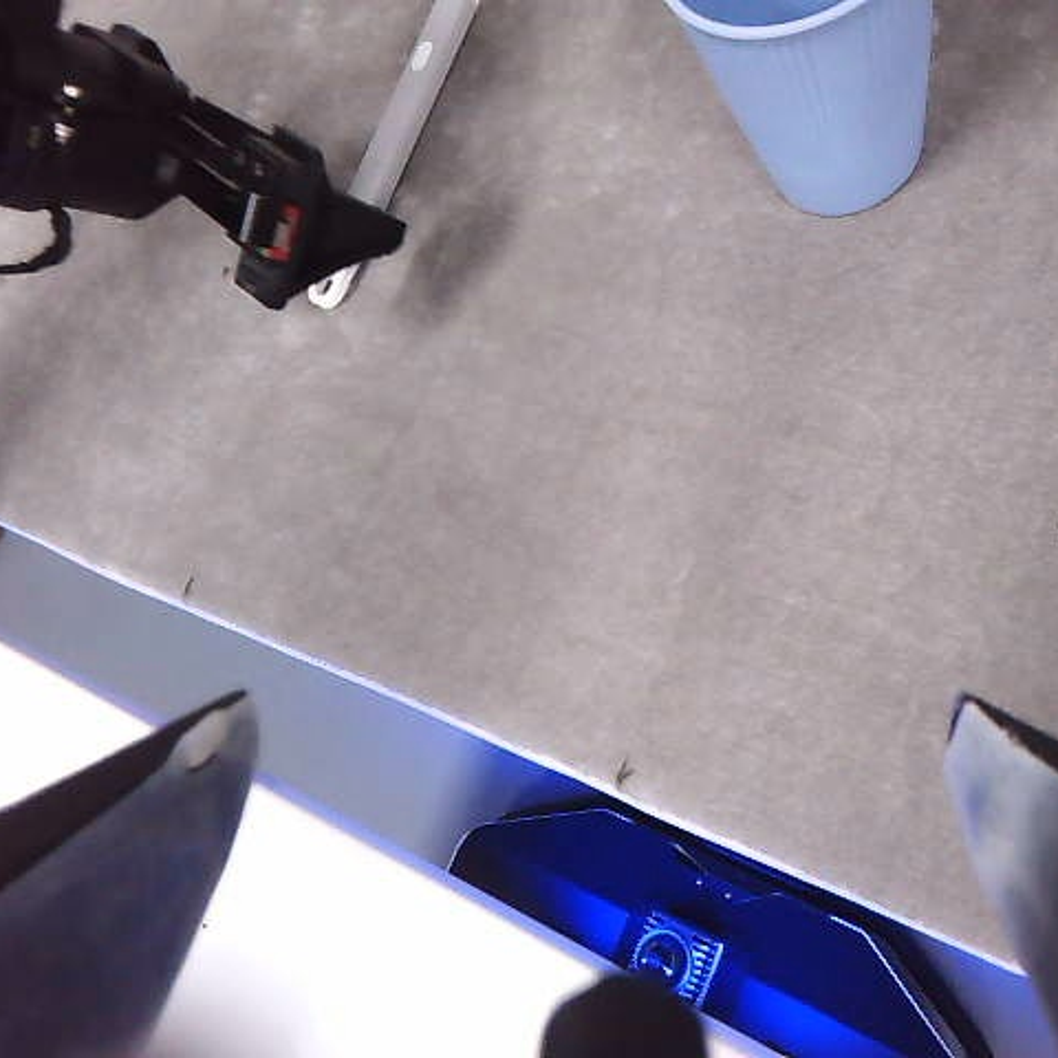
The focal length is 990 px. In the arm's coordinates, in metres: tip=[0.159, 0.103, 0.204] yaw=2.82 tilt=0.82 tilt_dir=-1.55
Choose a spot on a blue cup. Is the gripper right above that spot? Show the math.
Blue cup: pixel (823, 78)
Spot straight below the gripper: (820, 844)
Offset right in the picture ≈ 0.029 m
Offset up in the picture ≈ 0.200 m
Picture right, in the arm's axes = (cos(yaw), sin(yaw)) = (cos(2.82), sin(2.82)) = (-0.949, 0.316)
Picture up, in the arm's axes = (-sin(yaw), cos(yaw)) = (-0.316, -0.949)
Move = offset right × picture right + offset up × picture up = 0.029 × (-0.949, 0.316) + 0.200 × (-0.316, -0.949) = (-0.091, -0.181) m
Target = tip + move = (0.159, 0.103) + (-0.091, -0.181) = (0.068, -0.078) m
Length of the move = √((-0.091)² + (-0.181)²) = 0.203 m
Lined up (within 0.02 m)? 0.203 ≥ 0.02, so no
